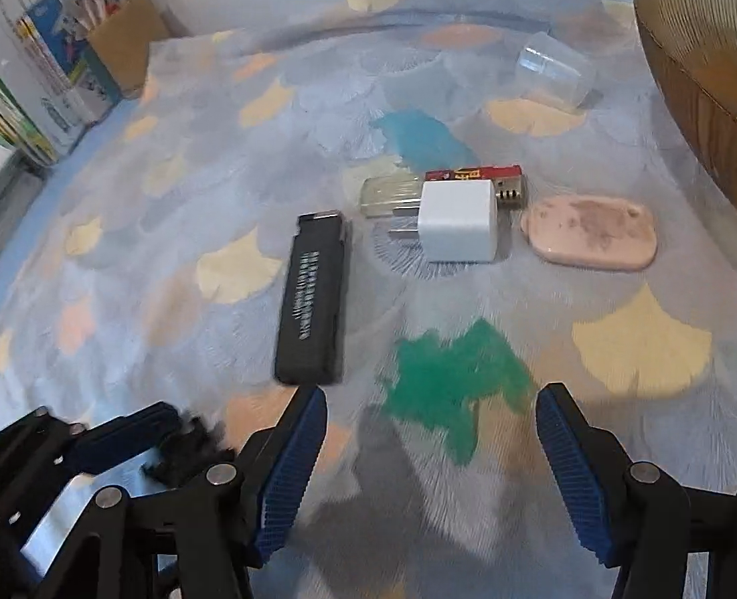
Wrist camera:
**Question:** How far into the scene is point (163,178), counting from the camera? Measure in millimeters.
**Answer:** 282 mm

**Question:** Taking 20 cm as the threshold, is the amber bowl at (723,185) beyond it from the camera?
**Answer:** no

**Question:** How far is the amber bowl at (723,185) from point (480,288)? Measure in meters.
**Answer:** 0.110 m

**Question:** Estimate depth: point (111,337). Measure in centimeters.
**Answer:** 21.5 cm

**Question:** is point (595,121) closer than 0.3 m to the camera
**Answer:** yes

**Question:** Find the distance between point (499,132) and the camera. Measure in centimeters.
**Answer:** 20.2 cm

